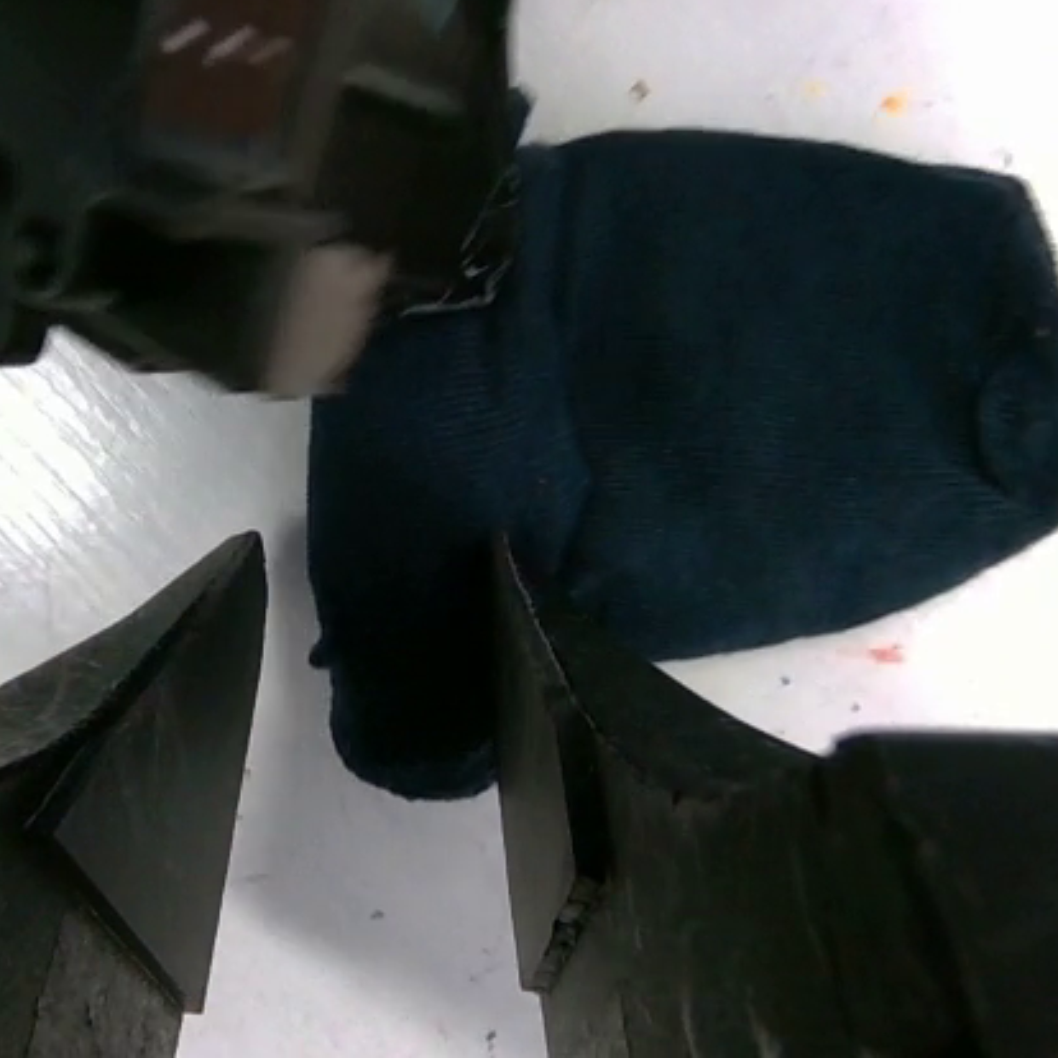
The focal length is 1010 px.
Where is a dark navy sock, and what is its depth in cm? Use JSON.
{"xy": [770, 387], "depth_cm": 15.5}
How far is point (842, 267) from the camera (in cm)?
15.7
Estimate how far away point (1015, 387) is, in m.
0.152
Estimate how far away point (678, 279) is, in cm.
15.5
